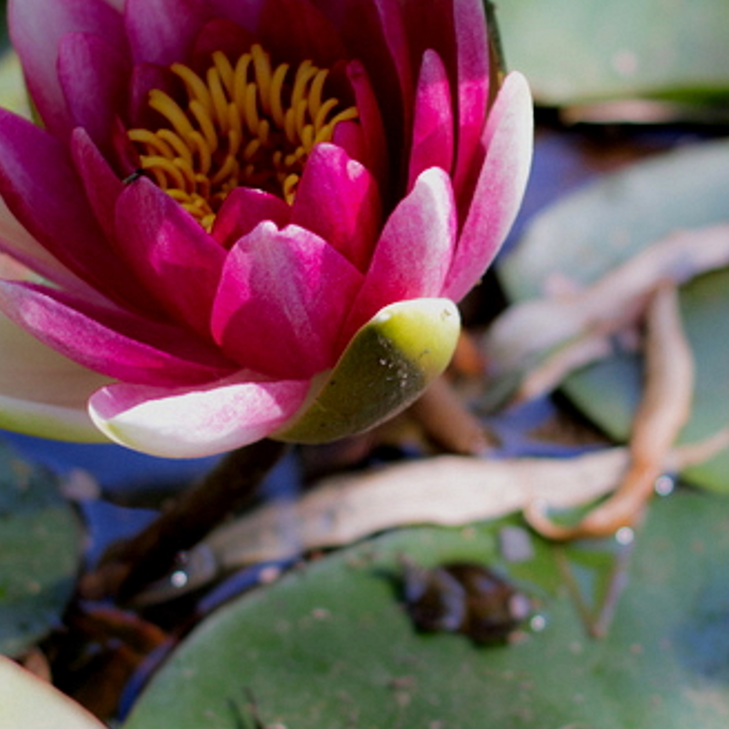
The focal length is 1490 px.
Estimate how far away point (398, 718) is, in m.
0.30
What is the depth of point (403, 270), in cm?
23.4
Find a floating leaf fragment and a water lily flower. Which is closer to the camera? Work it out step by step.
Floating leaf fragment: at (414, 503), depth ≈ 33.4 cm
Water lily flower: at (221, 187), depth ≈ 26.4 cm
Depths: 26.4 < 33.4
Answer: water lily flower
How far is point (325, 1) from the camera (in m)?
0.26
